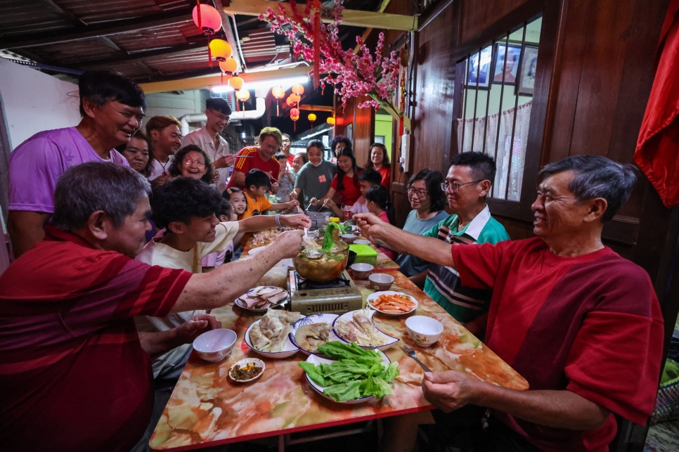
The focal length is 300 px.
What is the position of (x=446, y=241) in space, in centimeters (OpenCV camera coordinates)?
(91, 13, 253)

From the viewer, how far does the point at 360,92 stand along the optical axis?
213 inches

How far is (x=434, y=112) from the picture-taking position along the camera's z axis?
470 centimetres

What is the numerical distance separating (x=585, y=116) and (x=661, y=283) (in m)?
1.25

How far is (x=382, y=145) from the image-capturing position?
6.28 m

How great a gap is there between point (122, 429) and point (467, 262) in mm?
1998

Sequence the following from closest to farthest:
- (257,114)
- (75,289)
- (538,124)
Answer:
(75,289), (538,124), (257,114)

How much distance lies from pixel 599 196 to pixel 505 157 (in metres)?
1.94

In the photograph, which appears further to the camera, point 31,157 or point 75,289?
point 31,157

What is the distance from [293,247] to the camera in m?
1.78

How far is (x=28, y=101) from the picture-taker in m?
4.98

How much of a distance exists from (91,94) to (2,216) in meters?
4.40

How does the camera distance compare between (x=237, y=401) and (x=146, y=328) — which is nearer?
(x=237, y=401)

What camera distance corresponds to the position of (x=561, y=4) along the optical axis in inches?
92.8

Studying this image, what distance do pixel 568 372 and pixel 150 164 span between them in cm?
408

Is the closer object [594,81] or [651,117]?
[651,117]

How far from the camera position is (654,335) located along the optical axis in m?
1.24

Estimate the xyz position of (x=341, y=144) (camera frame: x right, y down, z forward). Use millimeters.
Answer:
(39, -1643, 6053)

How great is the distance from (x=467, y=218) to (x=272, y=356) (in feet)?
6.21

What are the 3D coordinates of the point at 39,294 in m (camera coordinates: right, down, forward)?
(-1.11, 0.25, 1.12)

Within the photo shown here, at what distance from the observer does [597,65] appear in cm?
213

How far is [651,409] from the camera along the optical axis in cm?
112

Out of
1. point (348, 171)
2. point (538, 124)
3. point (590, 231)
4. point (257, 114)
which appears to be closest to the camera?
point (590, 231)
